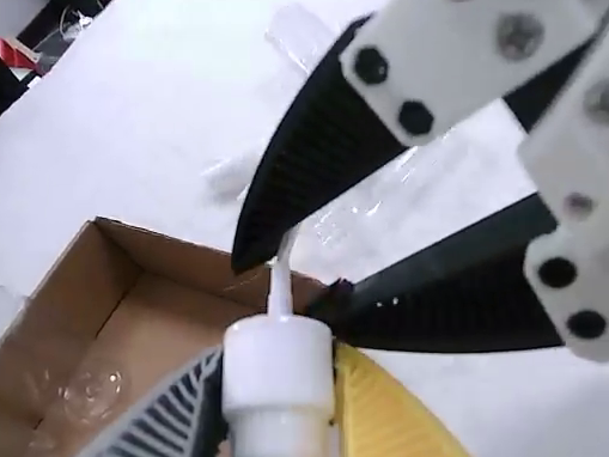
Would you say point column 163, row 341 lies more than 7 in from where the camera is?
Yes.
Of point column 162, row 144 and point column 375, row 235, which one is farther from the camera?
Point column 162, row 144.
What's nearer the camera in this picture, point column 186, row 445 or point column 125, row 196?
Point column 186, row 445.
How far is it from point column 511, row 442 over to point column 162, row 144?
11.0 in.
Tell me the distance from the viewpoint to point column 485, row 298.
3.6 in.
What's the depth of point column 511, row 442 in this frame?
8.3 in.
